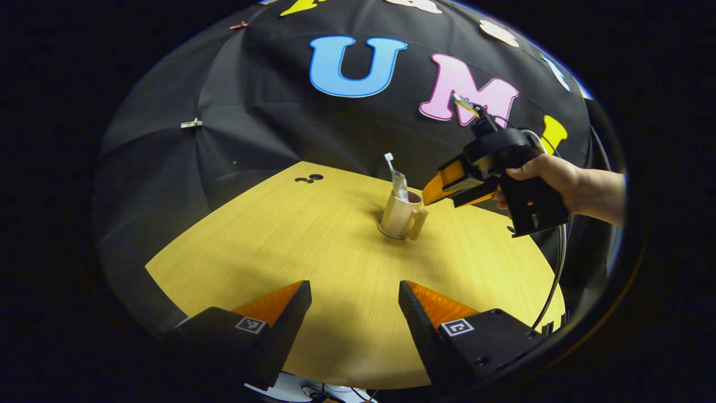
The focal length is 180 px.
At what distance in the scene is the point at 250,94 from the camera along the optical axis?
46.4cm

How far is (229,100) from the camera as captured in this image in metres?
0.431

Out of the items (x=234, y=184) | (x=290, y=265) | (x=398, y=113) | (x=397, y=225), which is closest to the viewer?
(x=290, y=265)

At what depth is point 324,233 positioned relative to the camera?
38.7 centimetres

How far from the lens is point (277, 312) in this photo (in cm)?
8.9

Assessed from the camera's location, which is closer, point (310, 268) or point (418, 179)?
point (310, 268)

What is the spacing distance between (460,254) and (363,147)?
520 millimetres

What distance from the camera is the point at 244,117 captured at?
0.504m

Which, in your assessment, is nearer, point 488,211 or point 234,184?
point 234,184

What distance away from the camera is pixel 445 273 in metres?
0.333

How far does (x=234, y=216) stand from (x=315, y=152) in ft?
1.436

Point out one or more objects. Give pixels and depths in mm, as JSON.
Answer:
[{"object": "cup", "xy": [398, 215], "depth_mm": 390}]

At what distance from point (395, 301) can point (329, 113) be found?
0.659 metres

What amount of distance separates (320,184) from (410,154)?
347 mm

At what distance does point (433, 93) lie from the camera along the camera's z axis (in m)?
0.436

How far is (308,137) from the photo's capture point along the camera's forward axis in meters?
0.633

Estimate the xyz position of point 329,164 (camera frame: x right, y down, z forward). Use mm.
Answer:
(-119, -199, 708)

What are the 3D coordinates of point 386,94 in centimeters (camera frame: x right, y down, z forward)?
(9.2, -42.2, 47.3)
